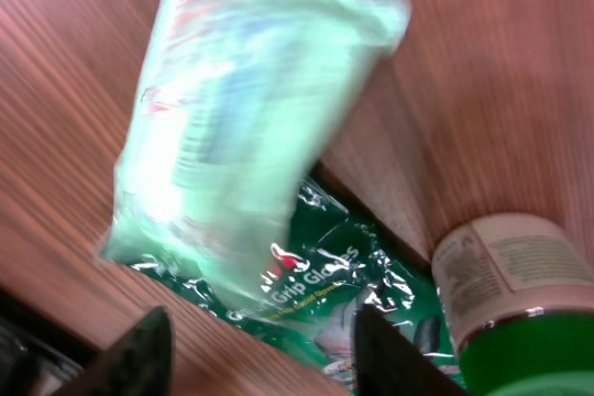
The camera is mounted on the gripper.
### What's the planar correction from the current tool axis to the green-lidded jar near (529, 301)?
105 millimetres right, 25 millimetres down

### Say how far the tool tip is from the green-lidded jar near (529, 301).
114 millimetres

